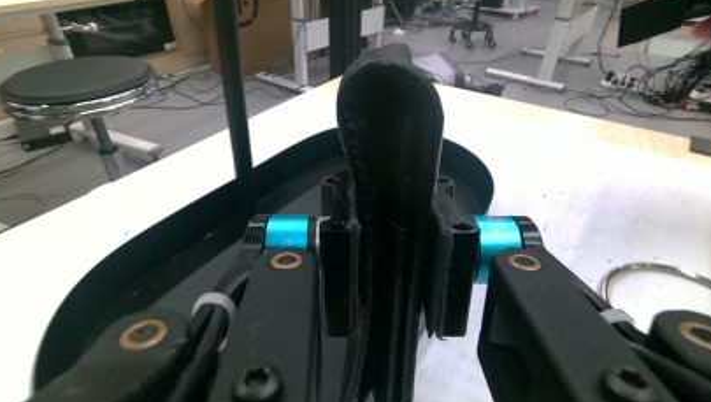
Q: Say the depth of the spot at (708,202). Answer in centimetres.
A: Approximately 30.4 centimetres.
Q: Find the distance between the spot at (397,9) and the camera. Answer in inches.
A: Approximately 134.8 inches.
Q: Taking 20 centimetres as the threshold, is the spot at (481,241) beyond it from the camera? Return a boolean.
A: False
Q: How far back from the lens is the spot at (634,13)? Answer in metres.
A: Approximately 0.225 metres.
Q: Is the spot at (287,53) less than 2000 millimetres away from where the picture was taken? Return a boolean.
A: False
